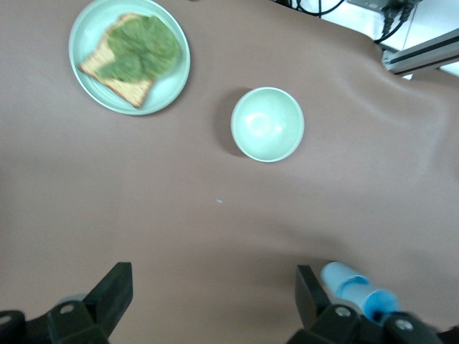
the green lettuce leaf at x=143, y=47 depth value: 18 in
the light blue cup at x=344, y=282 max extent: 6 in
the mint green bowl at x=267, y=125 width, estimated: 6 in
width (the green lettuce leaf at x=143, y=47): 4 in
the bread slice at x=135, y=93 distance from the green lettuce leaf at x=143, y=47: 3 in
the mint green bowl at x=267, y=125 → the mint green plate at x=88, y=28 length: 14 in
